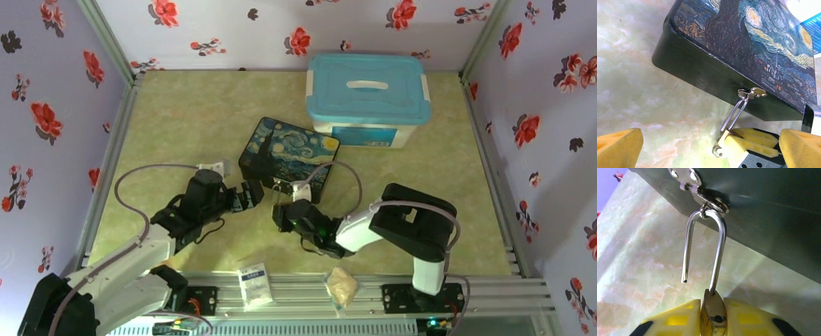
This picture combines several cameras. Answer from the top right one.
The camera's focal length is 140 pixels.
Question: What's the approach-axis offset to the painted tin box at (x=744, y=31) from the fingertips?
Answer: Approx. 101 millimeters.

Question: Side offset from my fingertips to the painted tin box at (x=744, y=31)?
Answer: Right by 38 millimeters.

